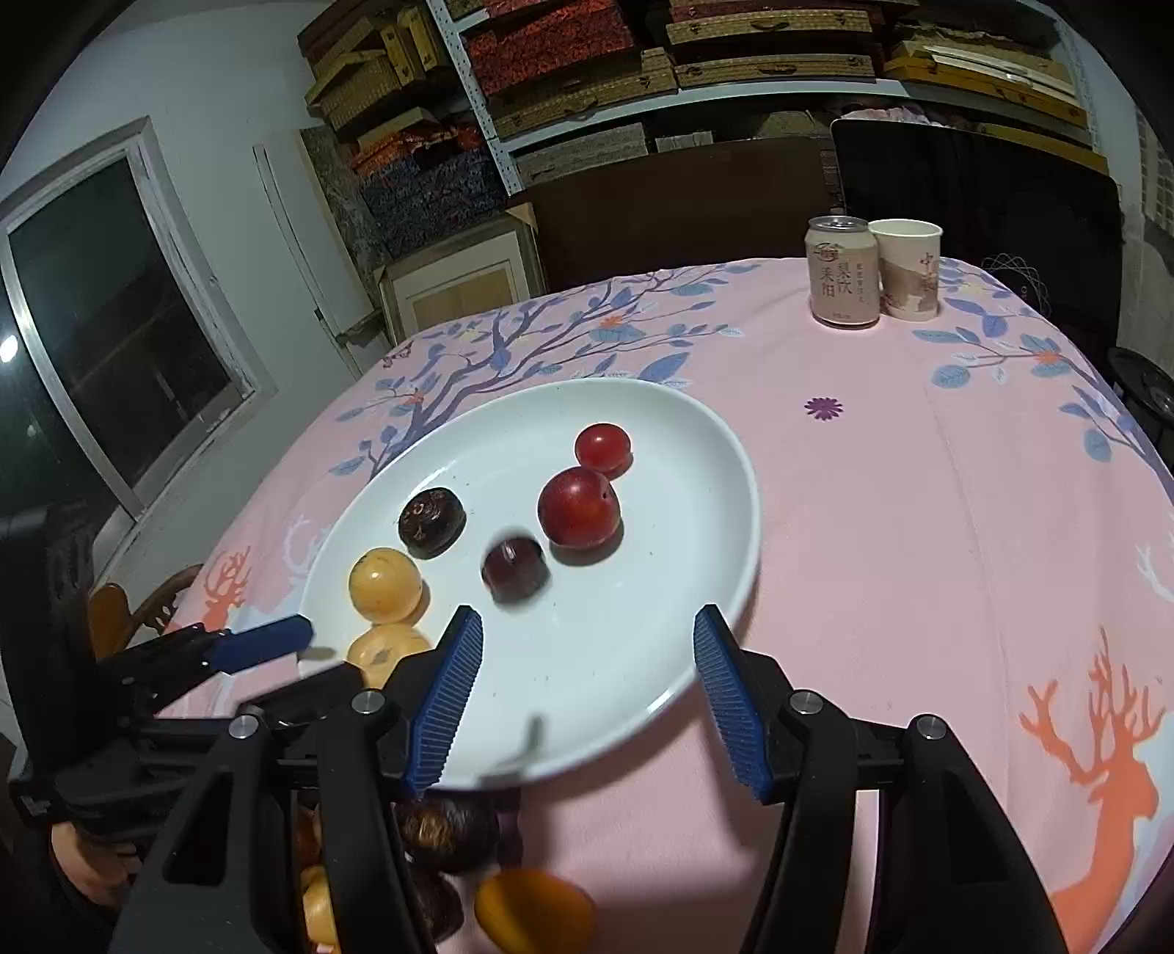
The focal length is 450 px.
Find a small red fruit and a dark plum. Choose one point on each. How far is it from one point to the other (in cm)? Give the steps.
Small red fruit: at (602, 450), depth ≈ 25.0 cm
Dark plum: at (513, 569), depth ≈ 20.2 cm
Offset across the image ≈ 7.2 cm
Depth offset = 25.0 − 20.2 = 4.8 cm
Straight-line distance = √(offset across the image² + depth offset²) = √(7.2² + 4.8²) = 8.7 cm
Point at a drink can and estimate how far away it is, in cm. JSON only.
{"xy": [843, 271], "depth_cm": 28.9}
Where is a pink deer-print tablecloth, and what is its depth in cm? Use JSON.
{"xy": [916, 514], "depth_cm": 18.3}
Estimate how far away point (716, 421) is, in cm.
22.1
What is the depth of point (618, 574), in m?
0.211
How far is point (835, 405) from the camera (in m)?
0.260
